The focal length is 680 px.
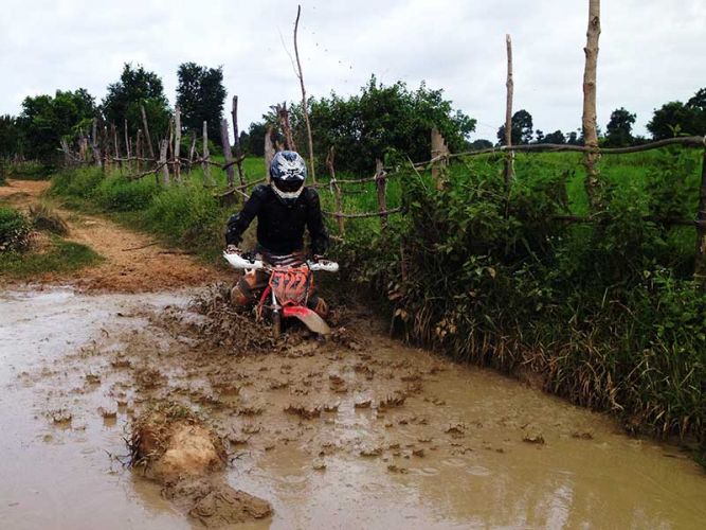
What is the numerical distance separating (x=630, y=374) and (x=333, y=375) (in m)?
2.03

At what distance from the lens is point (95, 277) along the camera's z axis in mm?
8297

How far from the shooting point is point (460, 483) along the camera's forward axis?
346cm

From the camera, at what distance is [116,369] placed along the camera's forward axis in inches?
201

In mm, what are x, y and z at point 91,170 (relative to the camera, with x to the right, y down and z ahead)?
(-7805, -2828, 20266)

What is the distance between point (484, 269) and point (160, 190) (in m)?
10.7

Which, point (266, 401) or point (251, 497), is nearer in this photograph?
point (251, 497)

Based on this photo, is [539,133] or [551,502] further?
[539,133]

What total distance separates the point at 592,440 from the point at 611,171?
2.78 metres

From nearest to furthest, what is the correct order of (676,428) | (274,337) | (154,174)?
1. (676,428)
2. (274,337)
3. (154,174)

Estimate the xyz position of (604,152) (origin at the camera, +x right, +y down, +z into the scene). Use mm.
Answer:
(1731, -775, 4664)

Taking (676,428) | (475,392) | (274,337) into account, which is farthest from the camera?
(274,337)

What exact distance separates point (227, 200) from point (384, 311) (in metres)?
5.29

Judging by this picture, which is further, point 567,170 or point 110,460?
point 567,170

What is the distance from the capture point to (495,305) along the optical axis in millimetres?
4945

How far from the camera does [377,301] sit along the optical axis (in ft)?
21.0

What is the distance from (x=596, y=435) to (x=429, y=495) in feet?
4.25

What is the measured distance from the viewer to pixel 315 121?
47.6ft

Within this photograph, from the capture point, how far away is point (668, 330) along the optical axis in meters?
4.05

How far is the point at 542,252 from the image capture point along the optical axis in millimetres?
5031

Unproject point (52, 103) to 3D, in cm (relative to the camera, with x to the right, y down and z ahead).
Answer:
(-1441, -774, 3253)

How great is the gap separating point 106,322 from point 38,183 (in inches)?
951

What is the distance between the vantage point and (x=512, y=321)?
4867mm
